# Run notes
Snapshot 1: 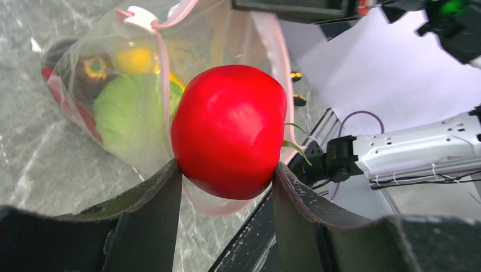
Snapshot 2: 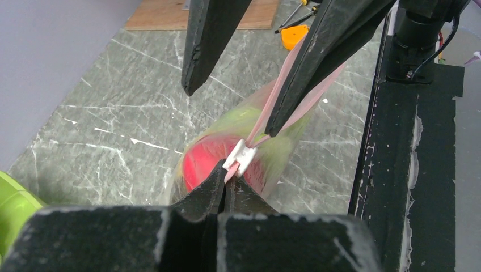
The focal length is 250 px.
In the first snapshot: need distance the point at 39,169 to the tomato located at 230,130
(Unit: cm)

30.8

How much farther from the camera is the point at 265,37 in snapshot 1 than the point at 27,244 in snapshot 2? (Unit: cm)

16.0

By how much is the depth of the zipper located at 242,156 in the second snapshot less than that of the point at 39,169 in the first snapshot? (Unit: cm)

18.7

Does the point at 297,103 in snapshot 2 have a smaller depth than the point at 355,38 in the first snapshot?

yes

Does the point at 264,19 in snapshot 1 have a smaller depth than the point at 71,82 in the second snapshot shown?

yes

